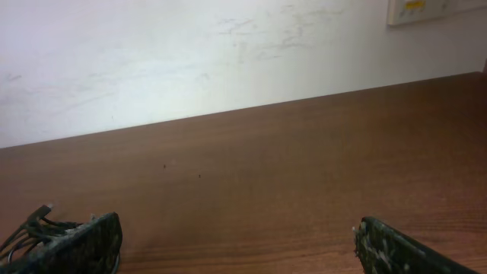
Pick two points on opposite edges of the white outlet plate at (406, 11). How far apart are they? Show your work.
True size ≈ 13.5 cm
Edge pixels: (389, 12), (453, 12)
Apparent size = 453 - 389 = 64 px
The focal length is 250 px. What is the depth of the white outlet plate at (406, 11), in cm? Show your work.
Depth = focal length · true size / apparent size = 250 · 13.5 / 64 = 52.7 cm
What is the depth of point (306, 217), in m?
0.31
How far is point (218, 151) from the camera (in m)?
0.47
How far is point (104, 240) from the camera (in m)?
0.08
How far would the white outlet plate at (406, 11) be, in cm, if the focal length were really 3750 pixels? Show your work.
Depth = focal length · true size / apparent size = 3750 · 13.5 / 64 = 791.0 cm
